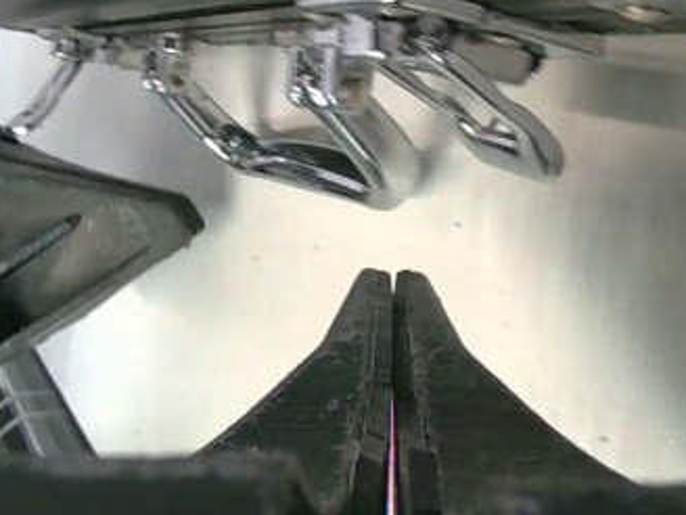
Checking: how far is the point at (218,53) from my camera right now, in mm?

296 millimeters

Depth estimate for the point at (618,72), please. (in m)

0.148 meters

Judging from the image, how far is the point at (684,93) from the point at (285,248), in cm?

13.9 centimeters

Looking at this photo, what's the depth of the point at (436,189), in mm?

193 millimeters

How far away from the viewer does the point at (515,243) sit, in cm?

17.0 centimeters

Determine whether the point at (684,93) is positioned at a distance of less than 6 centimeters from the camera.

no

